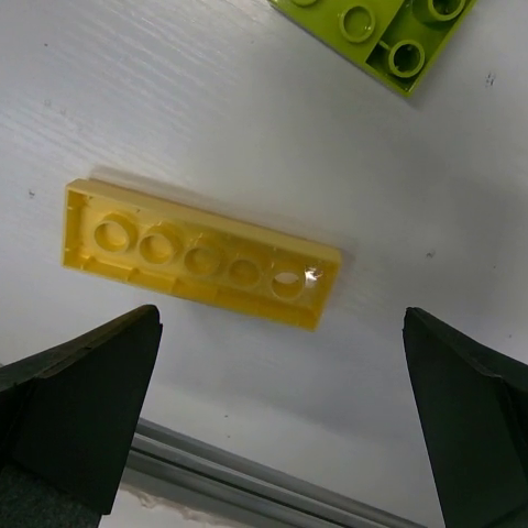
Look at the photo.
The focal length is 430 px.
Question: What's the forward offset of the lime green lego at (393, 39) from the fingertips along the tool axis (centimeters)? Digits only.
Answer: 4.1

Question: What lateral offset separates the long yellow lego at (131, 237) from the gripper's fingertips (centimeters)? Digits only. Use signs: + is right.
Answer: -5.1

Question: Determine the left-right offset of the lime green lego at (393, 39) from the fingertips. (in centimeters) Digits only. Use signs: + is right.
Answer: 3.2

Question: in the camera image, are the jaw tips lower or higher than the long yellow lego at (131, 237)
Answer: lower

